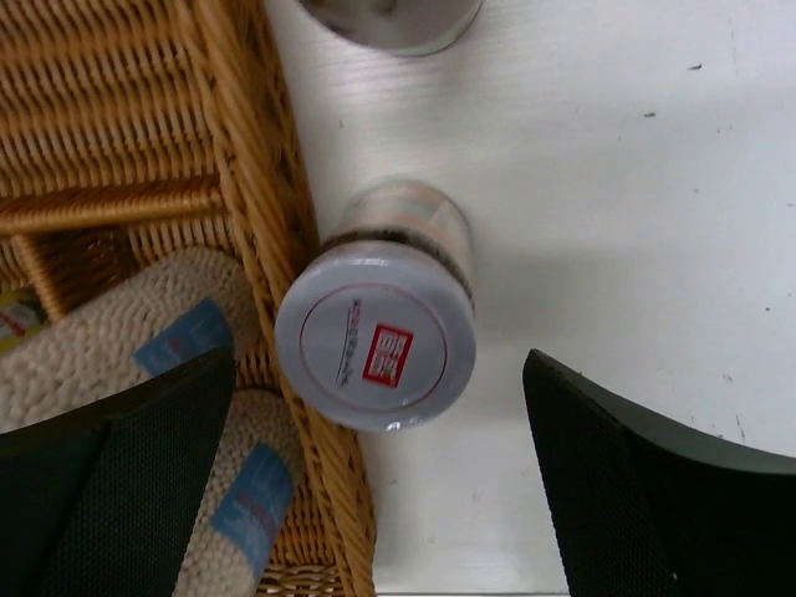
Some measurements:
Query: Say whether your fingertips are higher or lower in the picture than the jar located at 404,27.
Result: lower
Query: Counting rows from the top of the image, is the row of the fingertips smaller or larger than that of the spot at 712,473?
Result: smaller
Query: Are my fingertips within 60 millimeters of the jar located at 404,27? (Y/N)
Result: N
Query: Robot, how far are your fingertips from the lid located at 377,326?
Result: 13 millimeters
